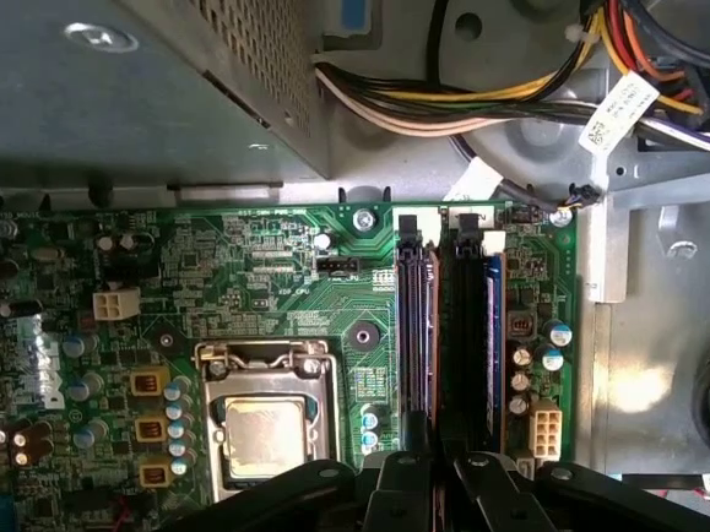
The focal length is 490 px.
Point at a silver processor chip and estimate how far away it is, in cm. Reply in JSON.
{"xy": [265, 446], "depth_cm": 18.5}
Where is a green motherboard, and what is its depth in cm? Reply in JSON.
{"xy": [191, 352], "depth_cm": 18.4}
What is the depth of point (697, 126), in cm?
15.9
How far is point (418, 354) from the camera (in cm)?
15.8
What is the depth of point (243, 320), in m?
0.18
